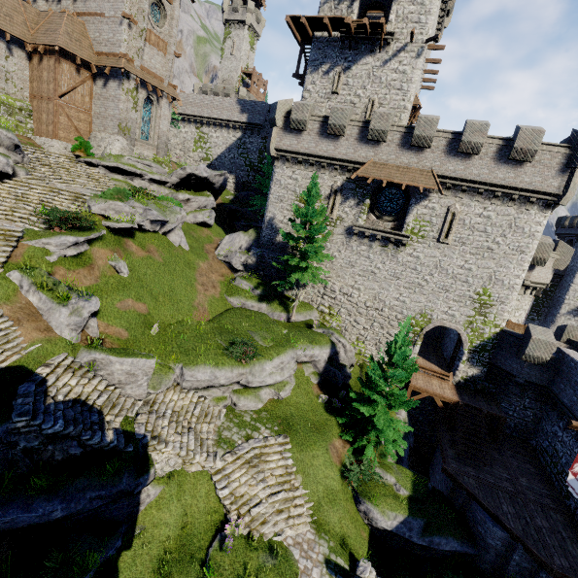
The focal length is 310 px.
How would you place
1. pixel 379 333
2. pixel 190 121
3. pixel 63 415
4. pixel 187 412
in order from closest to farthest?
pixel 63 415 → pixel 187 412 → pixel 379 333 → pixel 190 121

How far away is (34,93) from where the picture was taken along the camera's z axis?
2400 centimetres

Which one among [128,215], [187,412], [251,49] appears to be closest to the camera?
[187,412]

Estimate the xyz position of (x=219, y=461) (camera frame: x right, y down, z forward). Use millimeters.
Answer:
(-3135, 7725, 14106)

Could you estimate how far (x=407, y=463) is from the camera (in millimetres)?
21397

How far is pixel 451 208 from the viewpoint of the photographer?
70.9 feet

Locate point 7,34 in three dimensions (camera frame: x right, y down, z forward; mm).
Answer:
(-20125, -18189, 21550)

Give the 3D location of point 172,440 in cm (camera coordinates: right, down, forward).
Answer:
(-498, 646, 1342)

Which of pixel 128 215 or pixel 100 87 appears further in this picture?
pixel 100 87

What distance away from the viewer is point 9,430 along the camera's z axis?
9396mm

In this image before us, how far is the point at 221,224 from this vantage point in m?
34.9

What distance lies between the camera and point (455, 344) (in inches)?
1034

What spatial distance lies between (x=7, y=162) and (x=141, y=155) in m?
11.2

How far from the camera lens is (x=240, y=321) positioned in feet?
70.4

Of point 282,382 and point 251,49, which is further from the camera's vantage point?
point 251,49

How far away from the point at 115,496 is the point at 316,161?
75.9 ft

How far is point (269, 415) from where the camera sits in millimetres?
17630

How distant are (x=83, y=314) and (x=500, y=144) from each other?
25.6 metres

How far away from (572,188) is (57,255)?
96.9 ft

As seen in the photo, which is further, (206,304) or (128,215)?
(206,304)

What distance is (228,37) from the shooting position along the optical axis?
60.0 meters

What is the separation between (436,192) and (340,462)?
727 inches

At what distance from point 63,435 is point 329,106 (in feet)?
98.7
